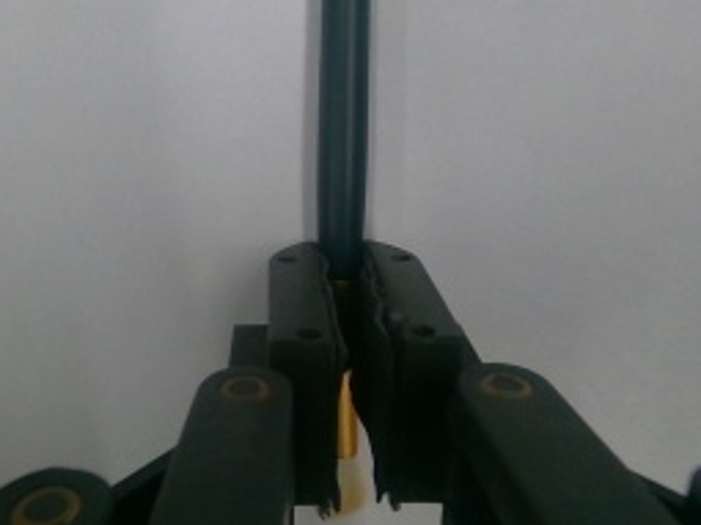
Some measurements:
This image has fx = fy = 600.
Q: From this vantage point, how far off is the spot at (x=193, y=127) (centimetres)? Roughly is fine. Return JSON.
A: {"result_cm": 10}
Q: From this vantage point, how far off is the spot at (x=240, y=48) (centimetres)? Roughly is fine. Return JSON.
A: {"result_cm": 10}
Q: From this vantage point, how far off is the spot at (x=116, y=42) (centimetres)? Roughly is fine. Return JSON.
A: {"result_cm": 10}
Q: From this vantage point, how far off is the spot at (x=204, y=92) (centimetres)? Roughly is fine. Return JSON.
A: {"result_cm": 10}
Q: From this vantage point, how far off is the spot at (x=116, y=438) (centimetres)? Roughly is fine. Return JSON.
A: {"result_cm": 12}
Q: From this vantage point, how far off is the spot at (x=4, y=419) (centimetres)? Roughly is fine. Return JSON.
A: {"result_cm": 11}
